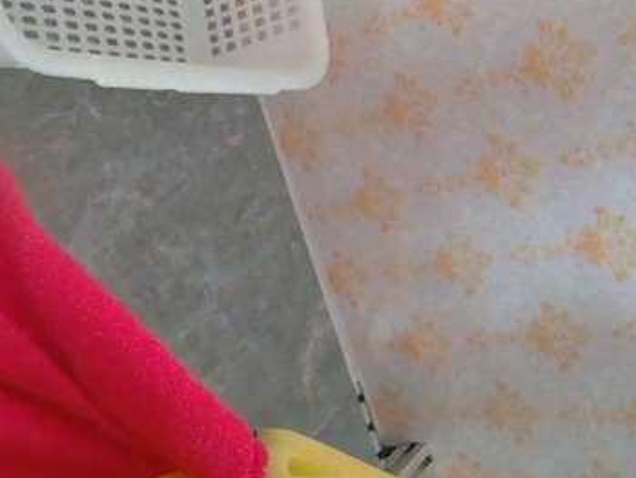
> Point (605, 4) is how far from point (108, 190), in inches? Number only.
14.0
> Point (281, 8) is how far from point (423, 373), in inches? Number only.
14.3
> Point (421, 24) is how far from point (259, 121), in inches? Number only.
6.0
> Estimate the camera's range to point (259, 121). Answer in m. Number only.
0.603
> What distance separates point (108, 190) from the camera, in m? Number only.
0.478
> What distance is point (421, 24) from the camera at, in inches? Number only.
22.5
